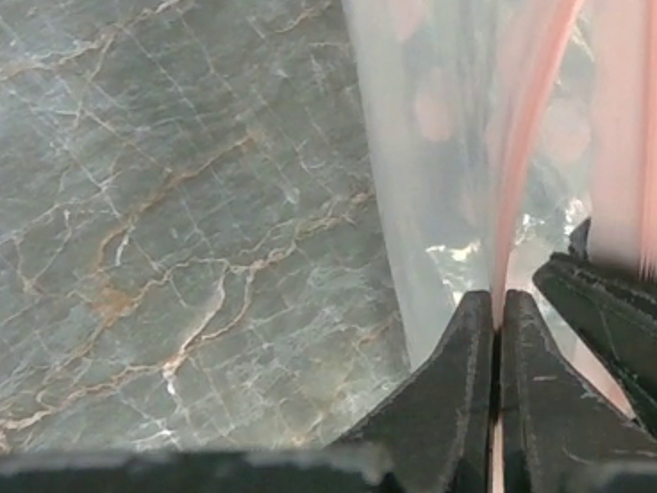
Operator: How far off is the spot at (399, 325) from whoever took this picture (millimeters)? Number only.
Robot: 296
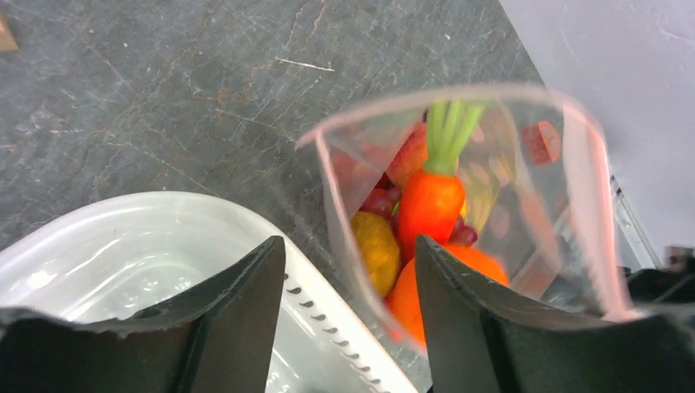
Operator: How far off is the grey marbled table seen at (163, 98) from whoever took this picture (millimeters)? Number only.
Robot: 326
